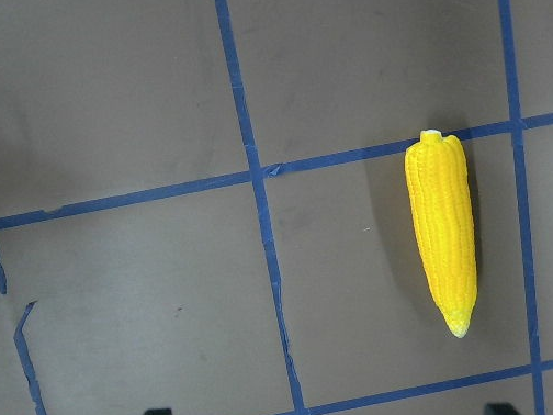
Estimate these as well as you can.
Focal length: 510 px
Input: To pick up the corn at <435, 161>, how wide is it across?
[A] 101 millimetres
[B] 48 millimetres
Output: B
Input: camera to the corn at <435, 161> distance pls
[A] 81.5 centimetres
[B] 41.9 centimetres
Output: B
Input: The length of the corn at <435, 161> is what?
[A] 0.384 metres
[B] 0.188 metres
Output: B
